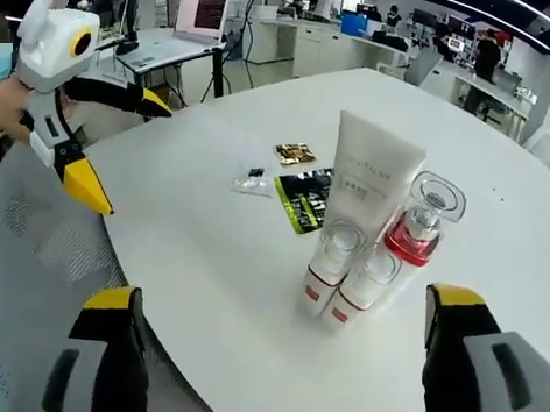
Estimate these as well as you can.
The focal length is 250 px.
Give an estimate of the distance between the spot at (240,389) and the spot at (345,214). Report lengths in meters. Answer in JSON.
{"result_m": 0.184}
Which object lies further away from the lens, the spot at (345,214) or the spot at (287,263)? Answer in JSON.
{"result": "spot at (287,263)"}
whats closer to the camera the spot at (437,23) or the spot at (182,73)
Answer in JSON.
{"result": "spot at (182,73)"}
